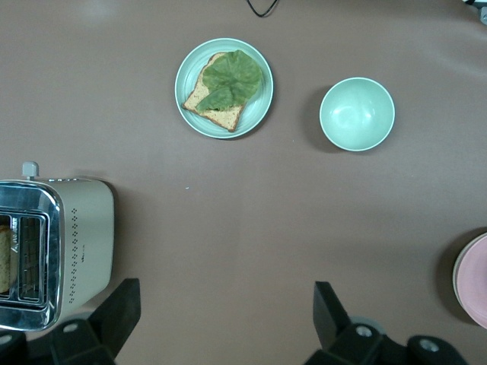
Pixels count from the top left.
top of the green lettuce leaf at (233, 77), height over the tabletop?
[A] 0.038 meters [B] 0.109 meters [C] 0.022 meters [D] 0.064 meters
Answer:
[A]
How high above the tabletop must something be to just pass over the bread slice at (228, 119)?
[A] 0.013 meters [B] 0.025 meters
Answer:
[B]
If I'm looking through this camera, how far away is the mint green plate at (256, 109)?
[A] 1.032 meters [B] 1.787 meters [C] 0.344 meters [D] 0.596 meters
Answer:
[D]
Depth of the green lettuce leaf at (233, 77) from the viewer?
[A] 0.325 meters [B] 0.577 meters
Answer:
[B]
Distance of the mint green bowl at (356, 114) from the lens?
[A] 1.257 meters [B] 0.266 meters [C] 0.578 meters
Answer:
[C]
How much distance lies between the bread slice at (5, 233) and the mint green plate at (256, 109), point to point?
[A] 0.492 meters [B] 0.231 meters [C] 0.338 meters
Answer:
[A]
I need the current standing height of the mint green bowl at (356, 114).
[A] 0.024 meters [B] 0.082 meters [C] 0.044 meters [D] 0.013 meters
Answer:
[C]
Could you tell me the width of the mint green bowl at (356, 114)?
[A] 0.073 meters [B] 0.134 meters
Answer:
[B]
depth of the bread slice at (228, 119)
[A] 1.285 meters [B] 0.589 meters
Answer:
[B]
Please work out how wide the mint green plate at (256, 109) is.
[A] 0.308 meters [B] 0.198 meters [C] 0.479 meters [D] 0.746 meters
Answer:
[B]
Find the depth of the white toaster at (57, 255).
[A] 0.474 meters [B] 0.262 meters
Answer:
[A]
